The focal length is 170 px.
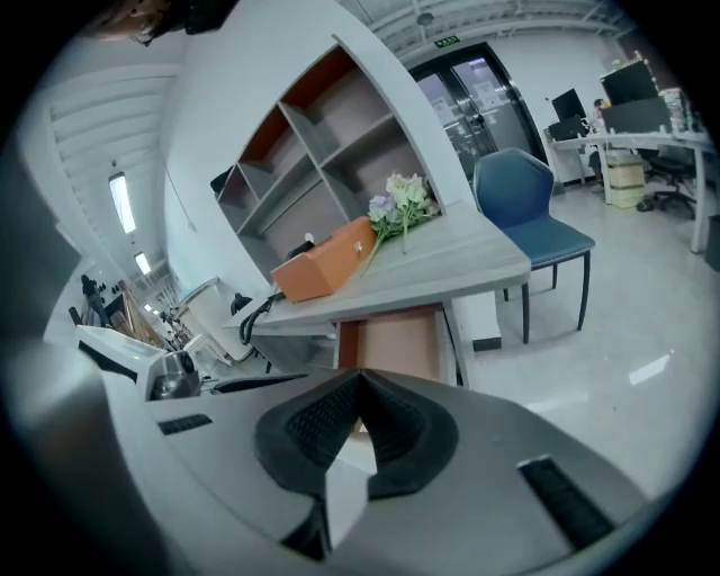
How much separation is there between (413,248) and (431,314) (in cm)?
11.7

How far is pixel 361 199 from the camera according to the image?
1.828 feet

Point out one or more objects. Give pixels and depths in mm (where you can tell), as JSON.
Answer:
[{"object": "drawer", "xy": [397, 344], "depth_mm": 288}, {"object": "blue chair", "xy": [524, 209]}]

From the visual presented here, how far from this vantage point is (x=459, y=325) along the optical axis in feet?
0.759

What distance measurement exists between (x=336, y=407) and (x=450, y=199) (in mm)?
565

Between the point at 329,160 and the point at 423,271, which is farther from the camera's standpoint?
the point at 329,160

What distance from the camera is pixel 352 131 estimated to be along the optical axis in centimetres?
43.3

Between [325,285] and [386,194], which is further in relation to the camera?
[386,194]

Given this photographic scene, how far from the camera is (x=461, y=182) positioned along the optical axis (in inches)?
16.24

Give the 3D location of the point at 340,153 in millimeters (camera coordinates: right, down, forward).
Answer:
(-58, -346, 389)

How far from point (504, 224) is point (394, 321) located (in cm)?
88.9

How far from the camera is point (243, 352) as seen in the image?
129.7 cm

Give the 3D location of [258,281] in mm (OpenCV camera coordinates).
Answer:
(-769, 1, 1138)

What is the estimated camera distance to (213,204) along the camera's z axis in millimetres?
874

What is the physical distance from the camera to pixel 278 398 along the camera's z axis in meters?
0.061

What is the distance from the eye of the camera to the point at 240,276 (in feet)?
4.003

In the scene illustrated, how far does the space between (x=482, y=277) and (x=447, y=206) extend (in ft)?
1.371

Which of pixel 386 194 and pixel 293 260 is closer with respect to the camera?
pixel 293 260
